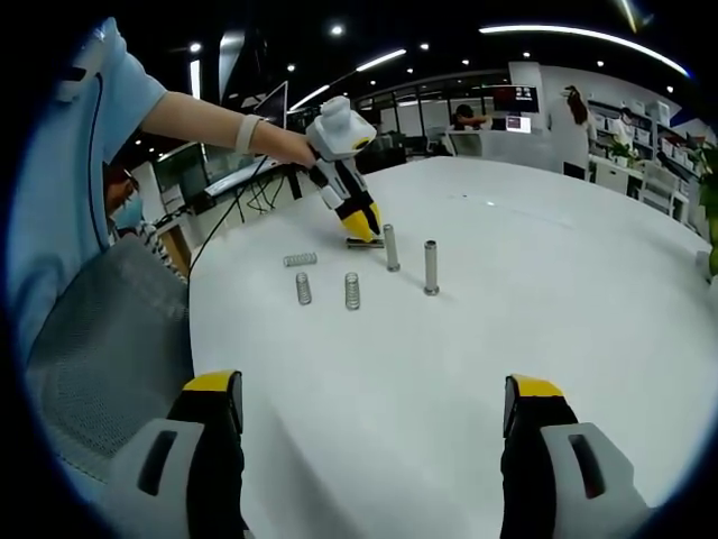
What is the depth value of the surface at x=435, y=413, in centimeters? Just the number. 14.0
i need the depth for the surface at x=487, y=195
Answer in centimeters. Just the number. 48.5
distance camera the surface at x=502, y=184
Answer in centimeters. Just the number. 55.6
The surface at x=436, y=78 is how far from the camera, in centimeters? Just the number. 367.8
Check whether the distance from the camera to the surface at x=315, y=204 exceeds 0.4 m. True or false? true
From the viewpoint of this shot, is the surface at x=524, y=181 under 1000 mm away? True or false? true
